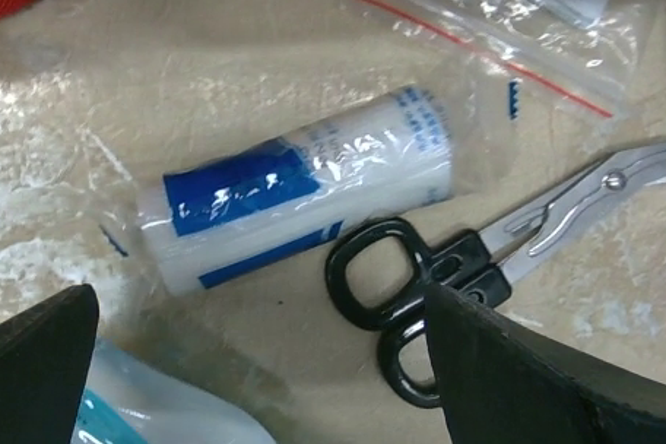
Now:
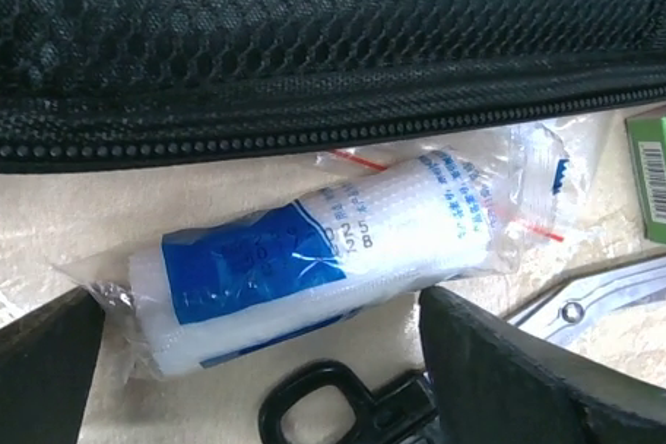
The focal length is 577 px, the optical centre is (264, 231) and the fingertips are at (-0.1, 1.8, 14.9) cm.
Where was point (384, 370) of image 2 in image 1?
[442, 228]
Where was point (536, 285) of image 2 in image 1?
[582, 158]
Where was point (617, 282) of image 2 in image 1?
[657, 156]
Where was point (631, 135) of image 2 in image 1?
out of view
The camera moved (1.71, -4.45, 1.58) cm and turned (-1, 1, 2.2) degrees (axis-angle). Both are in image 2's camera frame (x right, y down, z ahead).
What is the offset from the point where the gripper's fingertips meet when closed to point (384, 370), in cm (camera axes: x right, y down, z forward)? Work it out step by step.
In image 1: (442, 228)
Lens distortion: small
Without the rotation = (442, 228) rotated by (1, -1, -2.2) degrees = (431, 211)
Shift in y = 211 - 370 = -159 px
Pixels from centre = 211 - 231 = -20 px
Depth = (focal length × move down - pixels from centre × move ahead) / shift = (577 × (-4.45) - (-20) × 1.58) / (-159) = (-2567.65 - (-31.6)) / (-159) = -2536.05 / (-159) = 16.0 cm
Right of the camera = (x - centre x) × depth / focal length = (384 - 264) × 16.0 / 577 = 3.3 cm
Down from the camera = (y - centre y) × depth / focal length = (370 - 231) × 16.0 / 577 = 3.9 cm
Offset = (right, down, depth) - fingertips = (3.3, 3.9, 16.0) - (-0.1, 1.8, 14.9) = (3.4, 2.1, 1.1) cm
Between the fingers? no
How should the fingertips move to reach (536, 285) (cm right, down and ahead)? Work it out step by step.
In image 1: (582, 158)
Lens distortion: small
Without the rotation = (582, 158) rotated by (1, -1, -2.2) degrees = (567, 137)
Shift in y = 137 - 285 = -148 px
Pixels from centre = 137 - 231 = -94 px
Depth = (focal length × move down - pixels from centre × move ahead) / shift = (577 × (-4.45) - (-94) × 1.58) / (-148) = (-2567.65 - (-148.52)) / (-148) = -2419.13 / (-148) = 16.3 cm
Right of the camera = (x - centre x) × depth / focal length = (536 - 264) × 16.3 / 577 = 7.7 cm
Down from the camera = (y - centre y) × depth / focal length = (285 - 231) × 16.3 / 577 = 1.5 cm
Offset = (right, down, depth) - fingertips = (7.7, 1.5, 16.3) - (-0.1, 1.8, 14.9) = (7.8, -0.3, 1.4) cm
Between the fingers? no
